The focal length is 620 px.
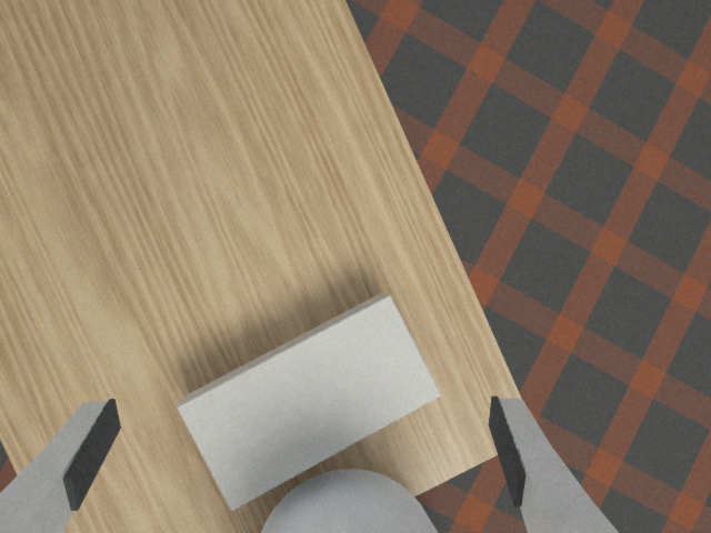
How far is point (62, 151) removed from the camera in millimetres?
258

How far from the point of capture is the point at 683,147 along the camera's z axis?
0.29 m

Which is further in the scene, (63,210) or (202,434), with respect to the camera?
(63,210)

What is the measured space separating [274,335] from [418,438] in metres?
0.08

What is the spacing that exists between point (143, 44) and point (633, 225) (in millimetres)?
234

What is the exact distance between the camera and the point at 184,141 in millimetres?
264

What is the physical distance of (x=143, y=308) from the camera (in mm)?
260

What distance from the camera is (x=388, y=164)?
10.77 inches

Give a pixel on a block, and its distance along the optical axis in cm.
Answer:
[308, 400], 24.2 cm

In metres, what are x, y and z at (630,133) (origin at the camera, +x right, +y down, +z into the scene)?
(0.128, -0.062, 0.288)

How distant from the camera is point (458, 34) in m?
0.28

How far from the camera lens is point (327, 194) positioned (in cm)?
27.0

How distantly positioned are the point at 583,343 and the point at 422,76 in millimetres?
142

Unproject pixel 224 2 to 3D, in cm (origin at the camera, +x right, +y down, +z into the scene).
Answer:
(-5.7, -11.4, 26.7)

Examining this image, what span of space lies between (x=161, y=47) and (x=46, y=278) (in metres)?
0.11

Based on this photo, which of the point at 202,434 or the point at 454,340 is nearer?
the point at 202,434

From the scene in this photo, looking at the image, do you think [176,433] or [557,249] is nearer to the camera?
[176,433]

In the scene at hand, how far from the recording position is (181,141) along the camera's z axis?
0.26 metres
